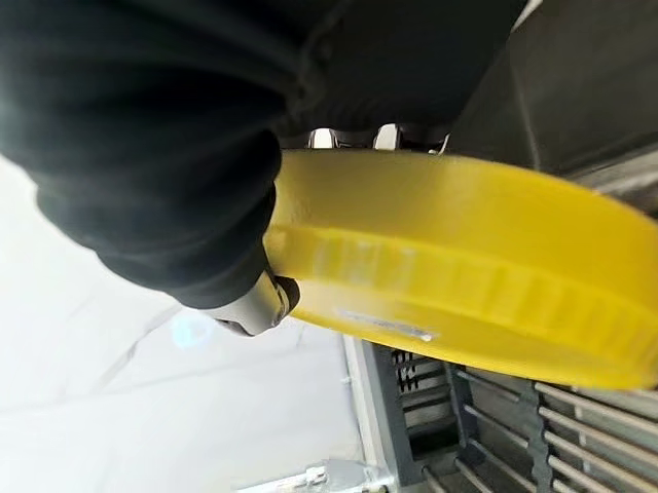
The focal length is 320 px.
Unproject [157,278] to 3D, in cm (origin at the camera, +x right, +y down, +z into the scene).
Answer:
(-3.3, 0.3, 6.9)

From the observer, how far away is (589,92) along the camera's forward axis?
13.5cm

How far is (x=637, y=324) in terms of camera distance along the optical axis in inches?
3.54

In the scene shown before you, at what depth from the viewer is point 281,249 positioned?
0.108m

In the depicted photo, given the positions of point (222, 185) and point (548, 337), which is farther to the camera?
point (548, 337)

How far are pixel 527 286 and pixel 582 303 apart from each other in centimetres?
1.6

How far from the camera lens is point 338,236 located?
9.9 centimetres

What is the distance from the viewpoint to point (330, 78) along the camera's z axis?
7.9 centimetres

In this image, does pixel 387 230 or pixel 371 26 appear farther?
pixel 387 230

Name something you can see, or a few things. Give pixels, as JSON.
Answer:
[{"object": "yellow plate", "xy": [463, 267]}]

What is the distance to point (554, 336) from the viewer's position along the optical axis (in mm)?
89

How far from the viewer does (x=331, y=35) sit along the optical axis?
0.062 metres

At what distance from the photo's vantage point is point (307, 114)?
93mm

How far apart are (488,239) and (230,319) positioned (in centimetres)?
7.9

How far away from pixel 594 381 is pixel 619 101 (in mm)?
115

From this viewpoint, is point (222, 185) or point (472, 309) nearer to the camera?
point (222, 185)

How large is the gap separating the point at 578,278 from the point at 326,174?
0.076 metres

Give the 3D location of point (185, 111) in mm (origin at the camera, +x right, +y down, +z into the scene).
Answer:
(-17, -20, 43)
